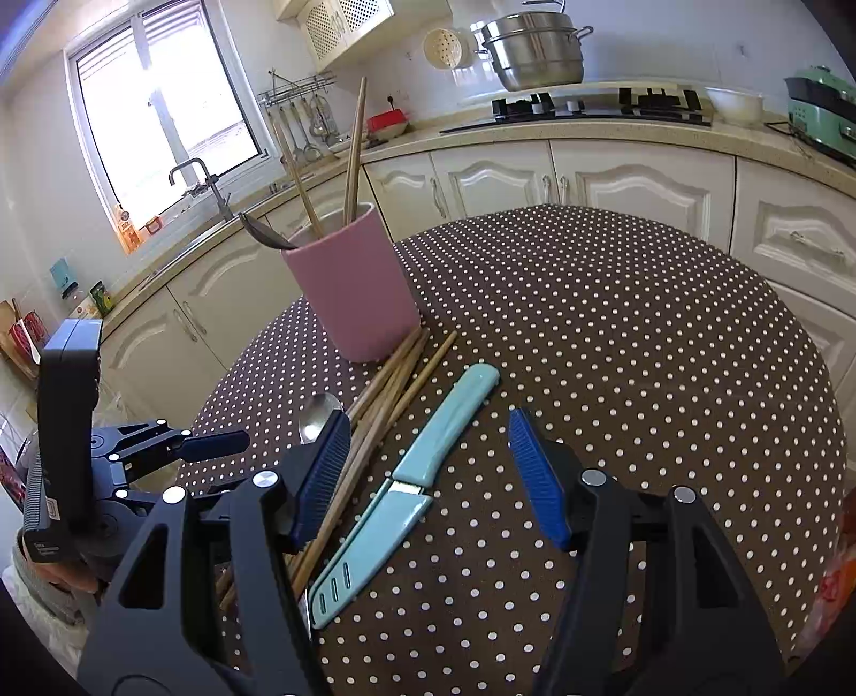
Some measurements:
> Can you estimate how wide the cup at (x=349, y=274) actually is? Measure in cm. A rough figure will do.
8 centimetres
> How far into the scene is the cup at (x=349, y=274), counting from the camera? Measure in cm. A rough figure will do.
22 centimetres
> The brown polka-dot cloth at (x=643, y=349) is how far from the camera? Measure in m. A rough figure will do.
0.19 metres
